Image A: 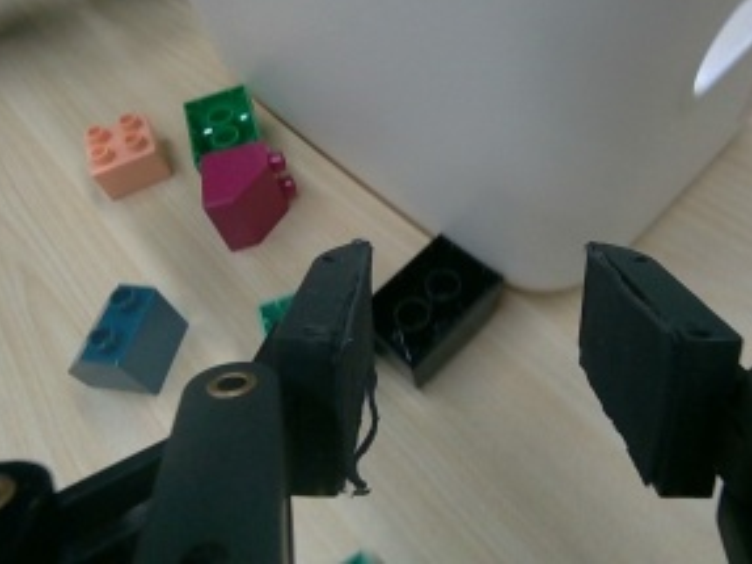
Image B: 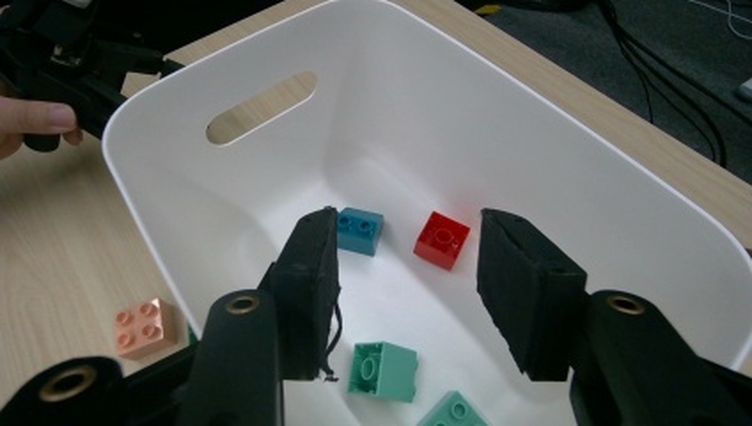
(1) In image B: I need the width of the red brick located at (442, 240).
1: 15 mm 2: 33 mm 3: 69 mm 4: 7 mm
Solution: 2
